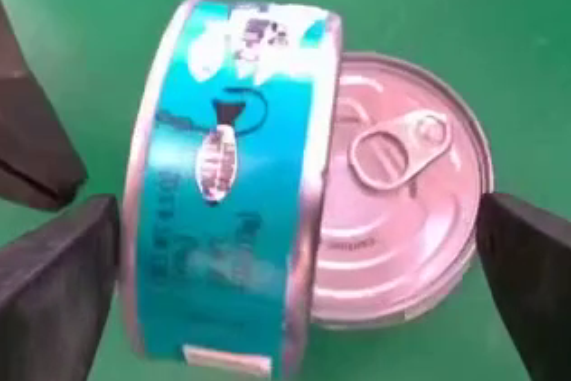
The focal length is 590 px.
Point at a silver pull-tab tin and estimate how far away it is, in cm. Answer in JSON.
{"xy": [418, 130], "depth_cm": 18.2}
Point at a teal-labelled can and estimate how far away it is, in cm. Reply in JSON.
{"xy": [234, 121], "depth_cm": 10.2}
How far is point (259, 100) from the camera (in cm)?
10.3
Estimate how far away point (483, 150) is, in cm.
17.3
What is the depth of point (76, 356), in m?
0.084
